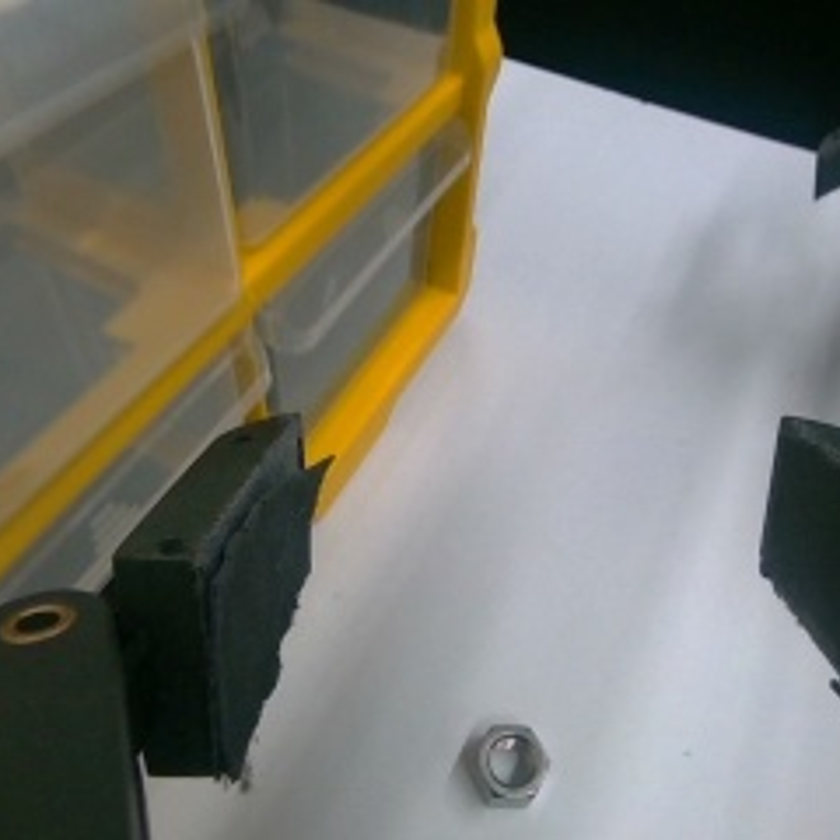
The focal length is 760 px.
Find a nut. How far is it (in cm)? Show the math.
Pixel: (509, 764)
Opposite edges: (470, 766), (547, 766)
Apparent size = 547 - 470 = 77 px
Actual size ~ 2.3 cm
Distance = focal length * actual size / apparent size = 760 * 2.3 / 77 = 22.7 cm
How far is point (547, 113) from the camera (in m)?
0.47
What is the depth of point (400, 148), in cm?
22.8
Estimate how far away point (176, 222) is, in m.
0.15
